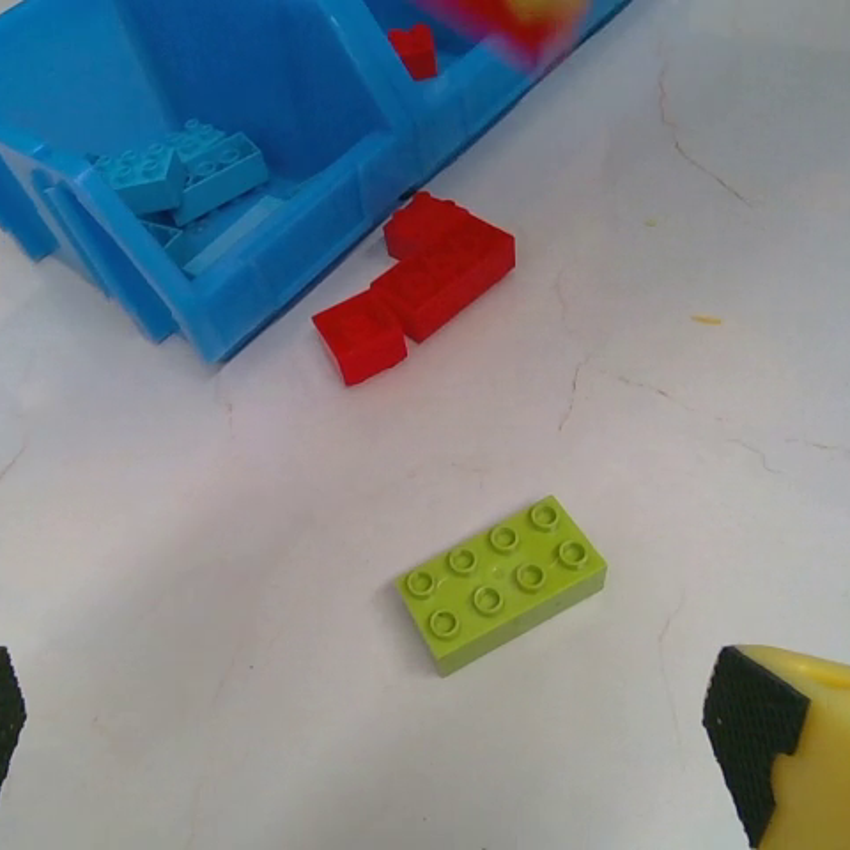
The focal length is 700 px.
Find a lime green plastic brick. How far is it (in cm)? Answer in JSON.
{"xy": [528, 567], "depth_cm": 22.9}
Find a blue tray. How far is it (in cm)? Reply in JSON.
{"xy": [59, 84], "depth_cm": 42.2}
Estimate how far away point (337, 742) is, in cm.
22.8
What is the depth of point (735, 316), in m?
0.295
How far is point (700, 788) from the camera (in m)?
0.198
